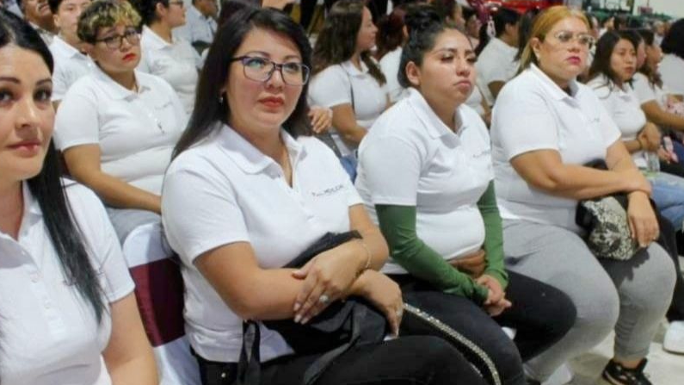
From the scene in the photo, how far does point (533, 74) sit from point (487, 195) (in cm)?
56

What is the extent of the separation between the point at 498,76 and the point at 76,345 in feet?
15.5

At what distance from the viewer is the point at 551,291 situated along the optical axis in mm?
2757

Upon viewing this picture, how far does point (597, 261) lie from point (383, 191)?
95 centimetres

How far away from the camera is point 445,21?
9.65 feet

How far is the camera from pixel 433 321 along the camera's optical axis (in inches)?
89.9

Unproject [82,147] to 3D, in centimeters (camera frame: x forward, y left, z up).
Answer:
(306, 82, 14)

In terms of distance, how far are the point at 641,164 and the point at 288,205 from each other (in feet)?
9.41

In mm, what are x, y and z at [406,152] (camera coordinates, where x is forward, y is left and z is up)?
(2531, -173, 108)

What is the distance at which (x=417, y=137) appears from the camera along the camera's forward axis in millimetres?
2567

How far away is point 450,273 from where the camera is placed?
251 cm

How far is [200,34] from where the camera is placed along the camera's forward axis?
7.70m

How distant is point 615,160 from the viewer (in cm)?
334

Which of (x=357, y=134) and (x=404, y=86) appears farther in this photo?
(x=357, y=134)

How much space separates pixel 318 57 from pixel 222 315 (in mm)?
2924

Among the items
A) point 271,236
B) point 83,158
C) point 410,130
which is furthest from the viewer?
point 83,158

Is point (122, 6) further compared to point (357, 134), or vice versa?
point (357, 134)

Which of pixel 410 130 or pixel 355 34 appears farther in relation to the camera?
pixel 355 34

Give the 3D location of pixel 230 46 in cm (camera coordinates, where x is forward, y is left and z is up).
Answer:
(208, 24, 32)

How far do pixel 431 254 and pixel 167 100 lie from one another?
131cm

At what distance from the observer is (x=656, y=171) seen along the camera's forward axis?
4.40 m

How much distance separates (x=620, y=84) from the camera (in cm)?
430

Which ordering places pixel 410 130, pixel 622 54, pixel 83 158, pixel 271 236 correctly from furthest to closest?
pixel 622 54 > pixel 83 158 > pixel 410 130 > pixel 271 236
